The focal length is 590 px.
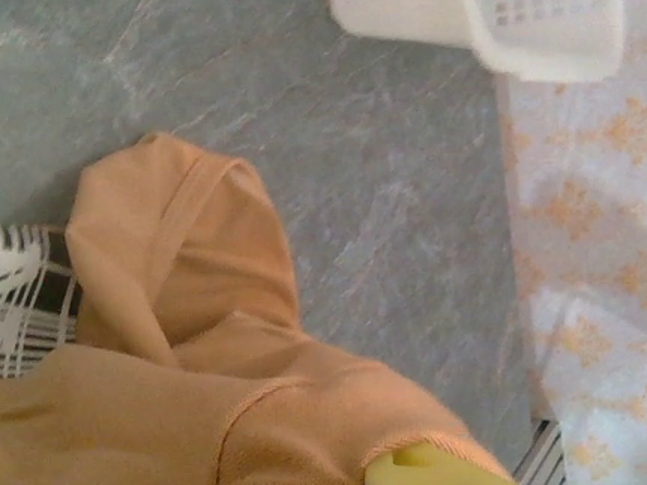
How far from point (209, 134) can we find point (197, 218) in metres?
0.042

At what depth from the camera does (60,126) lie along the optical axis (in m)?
0.224

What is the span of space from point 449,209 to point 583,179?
0.180 meters

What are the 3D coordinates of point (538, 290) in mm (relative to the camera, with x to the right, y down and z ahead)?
(226, 51, 609)

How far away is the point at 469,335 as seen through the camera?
1.569 feet

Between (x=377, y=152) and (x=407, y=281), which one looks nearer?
(x=377, y=152)

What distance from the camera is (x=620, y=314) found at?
1.839 feet

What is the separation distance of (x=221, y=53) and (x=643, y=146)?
0.395m

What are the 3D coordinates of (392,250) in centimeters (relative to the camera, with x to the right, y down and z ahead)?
(4.6, 0.5, 39.1)

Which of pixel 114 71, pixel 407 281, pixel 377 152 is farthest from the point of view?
pixel 407 281

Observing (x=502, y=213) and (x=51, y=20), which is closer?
(x=51, y=20)

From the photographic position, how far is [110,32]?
0.782 ft

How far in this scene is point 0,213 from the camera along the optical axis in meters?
0.210

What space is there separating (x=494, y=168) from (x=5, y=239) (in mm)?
402

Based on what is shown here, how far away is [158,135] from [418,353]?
252 mm

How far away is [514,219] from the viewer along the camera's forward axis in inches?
23.65

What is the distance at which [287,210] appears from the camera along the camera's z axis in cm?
31.5

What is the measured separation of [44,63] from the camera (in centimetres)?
21.9

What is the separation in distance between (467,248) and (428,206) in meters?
0.071

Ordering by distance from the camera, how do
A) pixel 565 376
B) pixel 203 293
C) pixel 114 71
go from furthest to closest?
pixel 565 376, pixel 203 293, pixel 114 71

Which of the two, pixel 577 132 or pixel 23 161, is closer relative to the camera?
pixel 23 161

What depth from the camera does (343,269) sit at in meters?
0.352

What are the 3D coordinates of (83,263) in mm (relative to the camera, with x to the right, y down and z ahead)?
(-81, 7, 204)
